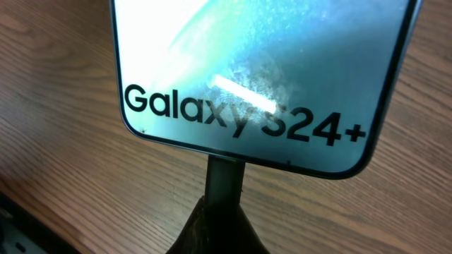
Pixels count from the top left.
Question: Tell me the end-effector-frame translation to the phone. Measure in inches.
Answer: right 0.4 inches; up 2.3 inches; back 0.5 inches

